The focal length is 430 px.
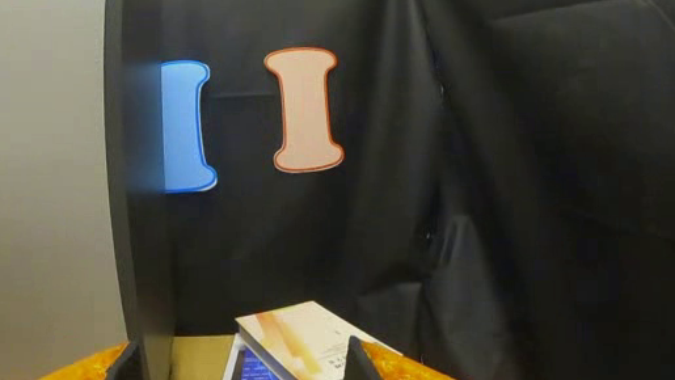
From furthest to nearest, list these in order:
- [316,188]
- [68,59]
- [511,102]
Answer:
[316,188]
[511,102]
[68,59]

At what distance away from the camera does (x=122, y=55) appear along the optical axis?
1.045ft

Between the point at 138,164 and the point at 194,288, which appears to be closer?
the point at 138,164

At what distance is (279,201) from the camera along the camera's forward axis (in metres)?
0.965

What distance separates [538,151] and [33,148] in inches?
30.43

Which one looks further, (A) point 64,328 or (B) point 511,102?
(B) point 511,102

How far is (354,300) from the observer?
3.499 feet

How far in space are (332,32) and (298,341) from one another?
2.612ft

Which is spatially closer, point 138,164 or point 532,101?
point 138,164

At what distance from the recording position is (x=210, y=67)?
87.1 cm

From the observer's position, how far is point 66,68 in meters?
0.291

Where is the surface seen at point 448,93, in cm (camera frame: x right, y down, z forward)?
(28.2, -26.0, 98.3)

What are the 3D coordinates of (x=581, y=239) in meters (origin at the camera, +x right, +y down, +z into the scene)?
(0.428, 0.097, 0.634)

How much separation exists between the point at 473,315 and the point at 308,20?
0.902m

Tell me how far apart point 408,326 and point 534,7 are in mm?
896

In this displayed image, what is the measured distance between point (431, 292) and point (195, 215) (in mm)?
634

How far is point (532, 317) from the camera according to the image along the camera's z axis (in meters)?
0.764

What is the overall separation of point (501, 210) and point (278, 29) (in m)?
0.687

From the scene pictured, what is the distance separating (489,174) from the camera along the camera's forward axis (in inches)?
34.74

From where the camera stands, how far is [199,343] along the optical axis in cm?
78.4

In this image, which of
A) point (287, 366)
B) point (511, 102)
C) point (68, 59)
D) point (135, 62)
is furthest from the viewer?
point (511, 102)

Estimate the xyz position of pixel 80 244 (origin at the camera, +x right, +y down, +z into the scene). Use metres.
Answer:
(-0.229, 0.059, 0.325)

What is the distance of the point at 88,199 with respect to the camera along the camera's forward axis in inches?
12.68
